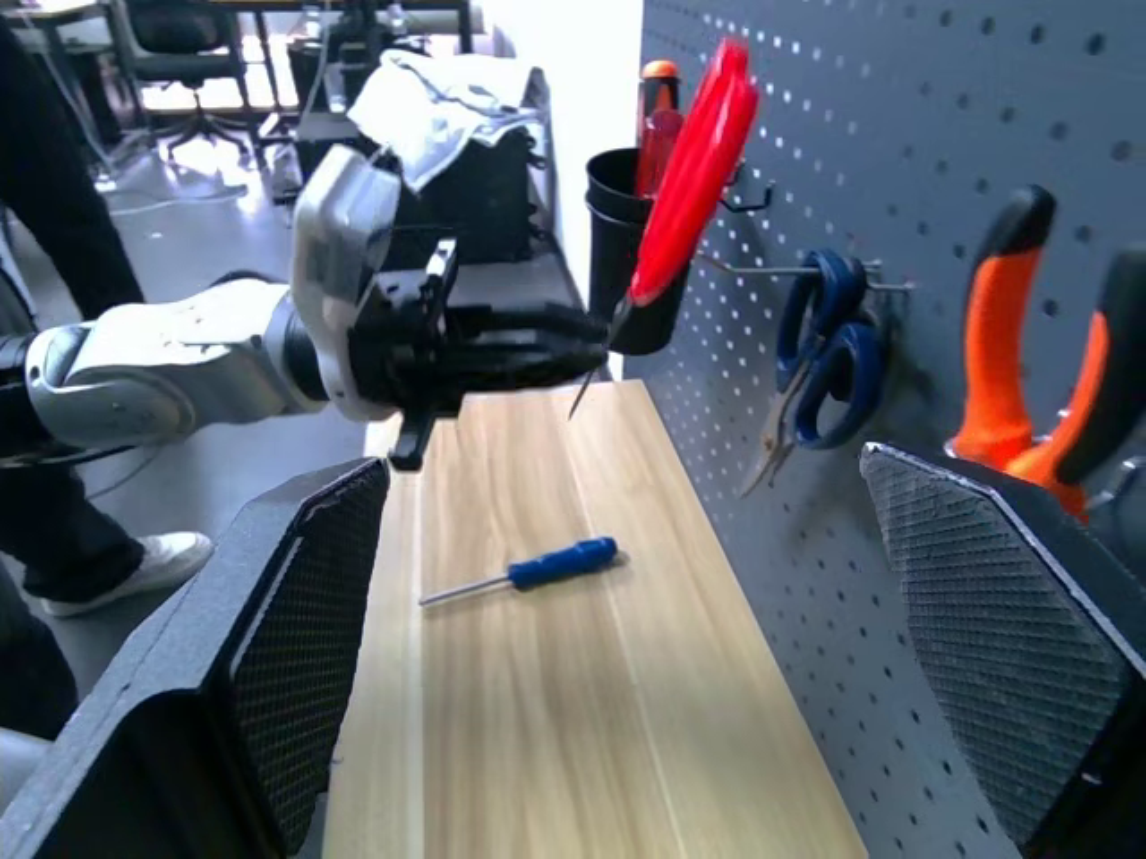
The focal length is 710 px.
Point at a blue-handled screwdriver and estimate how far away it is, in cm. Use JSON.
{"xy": [591, 555], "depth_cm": 51.8}
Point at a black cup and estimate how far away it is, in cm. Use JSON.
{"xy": [618, 215], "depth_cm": 42.0}
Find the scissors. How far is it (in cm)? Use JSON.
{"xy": [837, 358], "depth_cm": 29.9}
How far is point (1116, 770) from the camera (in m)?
0.061
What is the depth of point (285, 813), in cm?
6.8
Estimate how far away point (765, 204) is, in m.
0.387
